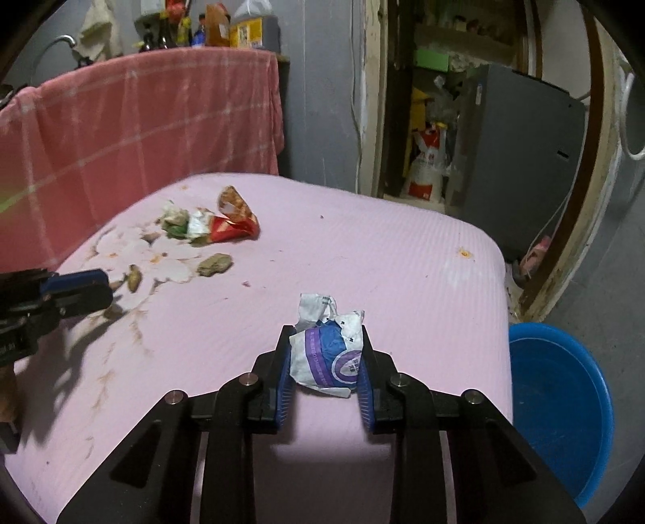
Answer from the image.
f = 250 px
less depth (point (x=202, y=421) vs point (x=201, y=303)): point (x=202, y=421)
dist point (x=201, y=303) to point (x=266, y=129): 0.531m
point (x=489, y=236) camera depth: 0.908m
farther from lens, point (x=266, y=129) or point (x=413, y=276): point (x=266, y=129)
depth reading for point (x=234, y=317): 0.137m
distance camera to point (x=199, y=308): 0.138m
